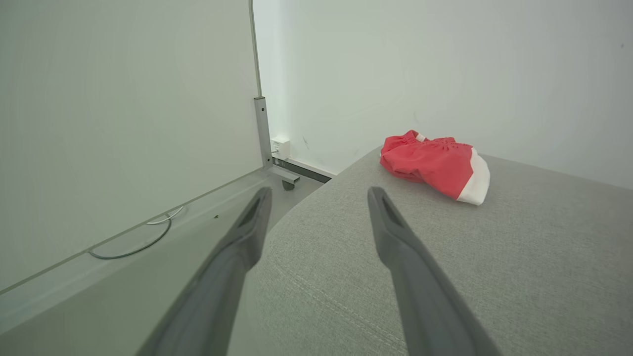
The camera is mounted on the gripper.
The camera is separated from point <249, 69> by 85 centimeters.
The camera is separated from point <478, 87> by 62 centimeters.
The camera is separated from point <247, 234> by 8 centimeters.
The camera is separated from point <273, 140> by 115 centimeters.
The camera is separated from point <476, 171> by 35 centimeters.
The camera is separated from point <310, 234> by 32 centimeters.
